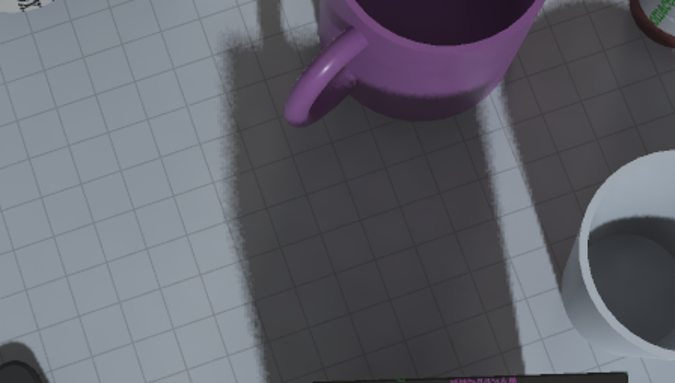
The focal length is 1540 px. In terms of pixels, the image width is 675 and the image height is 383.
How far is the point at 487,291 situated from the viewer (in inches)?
25.17

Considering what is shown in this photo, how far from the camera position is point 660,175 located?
1.889 ft

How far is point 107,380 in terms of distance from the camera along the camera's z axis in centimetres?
62.4

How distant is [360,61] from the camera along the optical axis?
1.973 feet
